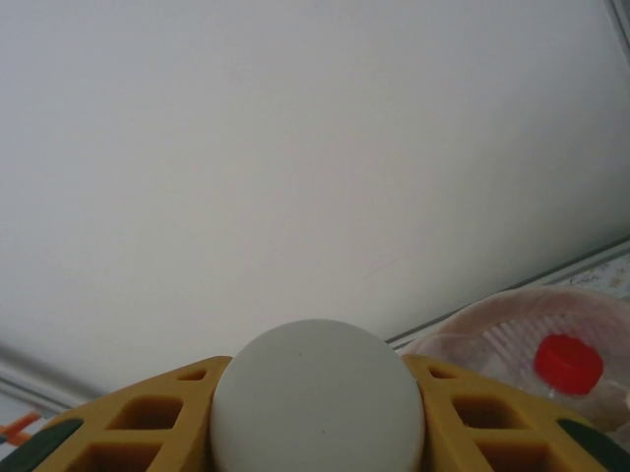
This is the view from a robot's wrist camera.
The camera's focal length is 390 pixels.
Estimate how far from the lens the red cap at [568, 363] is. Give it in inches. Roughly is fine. Somewhere near 8 inches.
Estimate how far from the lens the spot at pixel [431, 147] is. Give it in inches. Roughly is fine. Somewhere near 19 inches.
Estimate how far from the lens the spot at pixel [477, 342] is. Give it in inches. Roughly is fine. Somewhere near 10 inches.
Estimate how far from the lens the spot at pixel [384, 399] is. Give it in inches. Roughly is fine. Somewhere near 3 inches.
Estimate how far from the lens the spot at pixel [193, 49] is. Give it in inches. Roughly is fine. Somewhere near 17 inches.
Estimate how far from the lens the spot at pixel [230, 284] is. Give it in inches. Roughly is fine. Somewhere near 27 inches.
